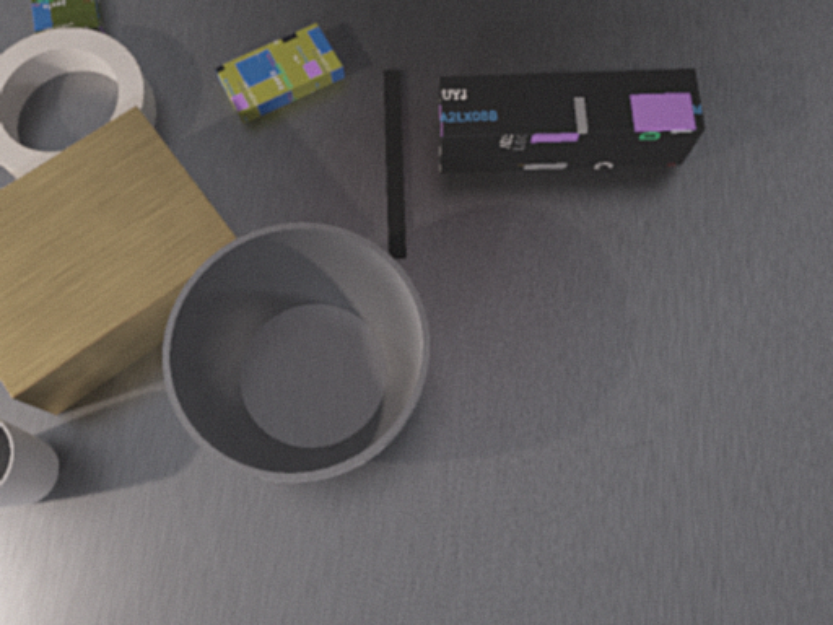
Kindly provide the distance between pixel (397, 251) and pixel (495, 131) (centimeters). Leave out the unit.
9.3

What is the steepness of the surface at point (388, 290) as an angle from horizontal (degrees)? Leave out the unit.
75

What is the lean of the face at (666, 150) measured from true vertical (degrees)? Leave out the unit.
0

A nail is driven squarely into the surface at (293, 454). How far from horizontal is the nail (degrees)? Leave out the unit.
32

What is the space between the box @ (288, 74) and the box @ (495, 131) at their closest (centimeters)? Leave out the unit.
6.9

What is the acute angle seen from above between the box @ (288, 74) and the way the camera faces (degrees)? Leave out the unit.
63

